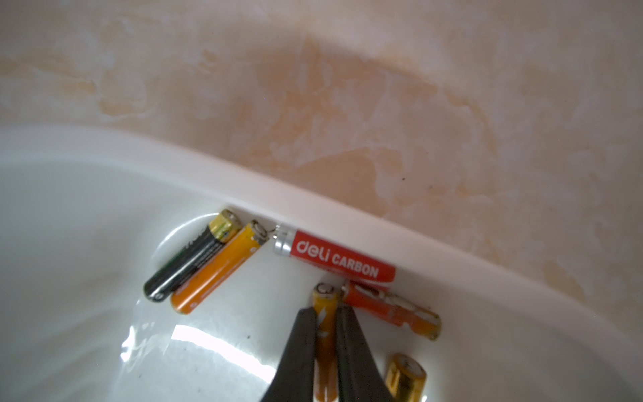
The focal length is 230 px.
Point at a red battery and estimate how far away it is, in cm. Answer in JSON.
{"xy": [341, 259], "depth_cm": 8.6}
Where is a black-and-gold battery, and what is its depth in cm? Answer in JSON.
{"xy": [191, 257], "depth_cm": 8.7}
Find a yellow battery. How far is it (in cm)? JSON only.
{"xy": [325, 292], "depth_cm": 9.1}
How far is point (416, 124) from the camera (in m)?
0.101
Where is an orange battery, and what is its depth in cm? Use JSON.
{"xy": [215, 268], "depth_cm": 8.6}
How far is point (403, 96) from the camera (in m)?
0.101
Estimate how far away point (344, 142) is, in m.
0.100
